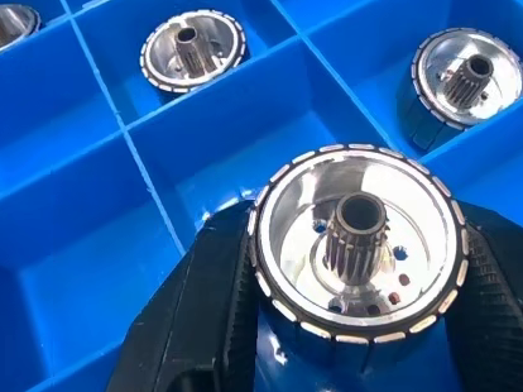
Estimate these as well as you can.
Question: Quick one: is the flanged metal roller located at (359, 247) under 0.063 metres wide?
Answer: yes

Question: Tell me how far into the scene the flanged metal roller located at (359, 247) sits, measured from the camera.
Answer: ~0.077 metres

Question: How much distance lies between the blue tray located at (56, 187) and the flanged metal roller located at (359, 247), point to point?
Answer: ~0.088 metres

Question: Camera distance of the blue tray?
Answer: ~0.129 metres

